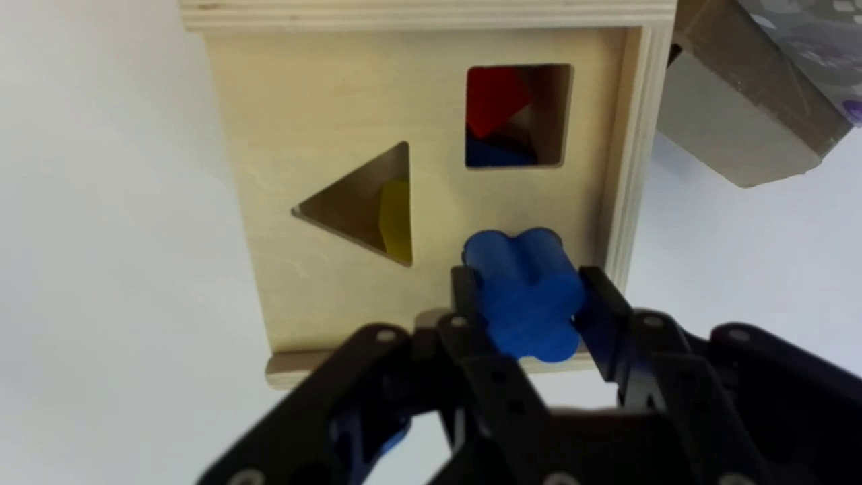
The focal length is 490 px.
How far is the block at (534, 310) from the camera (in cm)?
16.9
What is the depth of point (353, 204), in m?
0.182
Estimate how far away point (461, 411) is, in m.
0.102
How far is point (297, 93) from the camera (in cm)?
15.1
